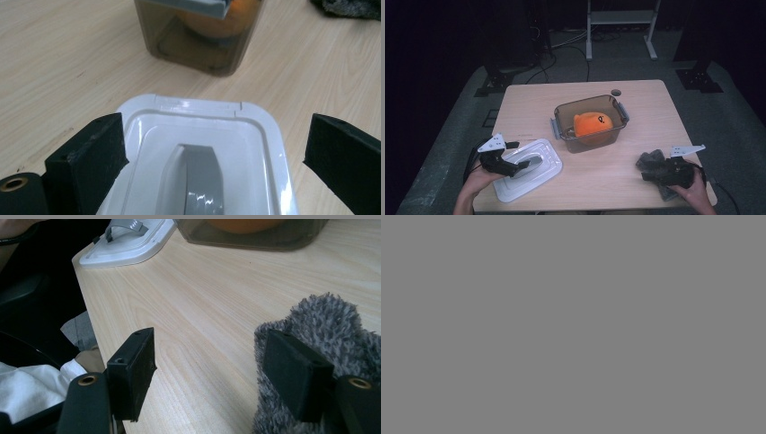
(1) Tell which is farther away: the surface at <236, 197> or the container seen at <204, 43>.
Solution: The container seen at <204, 43>.
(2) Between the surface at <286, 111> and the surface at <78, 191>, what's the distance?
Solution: Approximately 23.3 centimetres.
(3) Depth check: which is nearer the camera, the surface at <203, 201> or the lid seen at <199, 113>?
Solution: The surface at <203, 201>.
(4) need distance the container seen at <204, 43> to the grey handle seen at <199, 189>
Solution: Approximately 15.7 centimetres.
